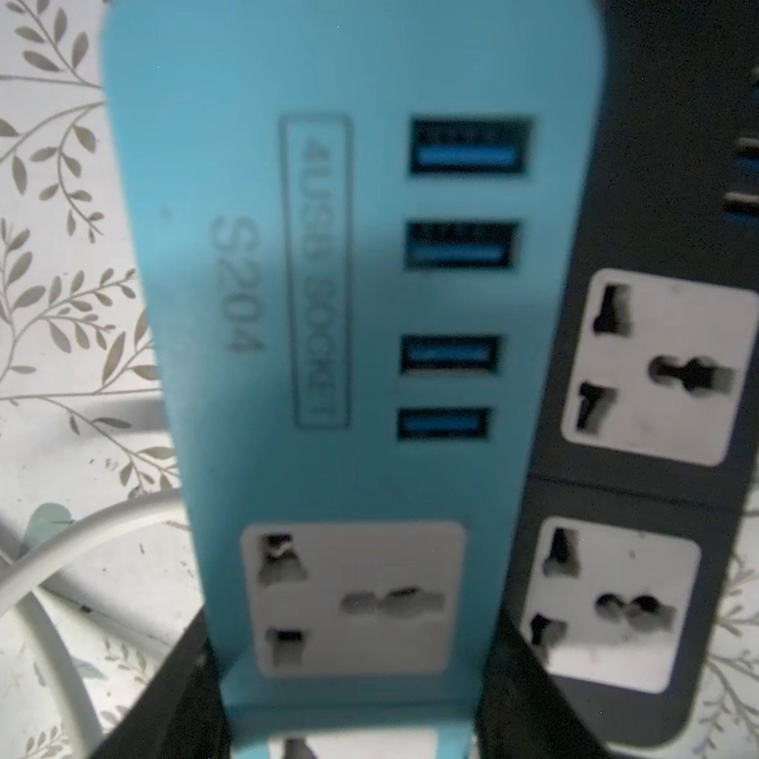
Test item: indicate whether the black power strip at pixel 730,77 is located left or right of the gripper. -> Right!
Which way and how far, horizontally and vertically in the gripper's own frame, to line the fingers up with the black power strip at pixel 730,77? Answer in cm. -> The alignment correction needed for the black power strip at pixel 730,77 in the end effector's frame is 6.3 centimetres right and 9.7 centimetres up.
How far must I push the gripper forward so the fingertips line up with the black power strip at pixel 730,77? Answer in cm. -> 2.4 centimetres more.
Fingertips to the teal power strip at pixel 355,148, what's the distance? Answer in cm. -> Around 8.8 centimetres to the teal power strip at pixel 355,148.
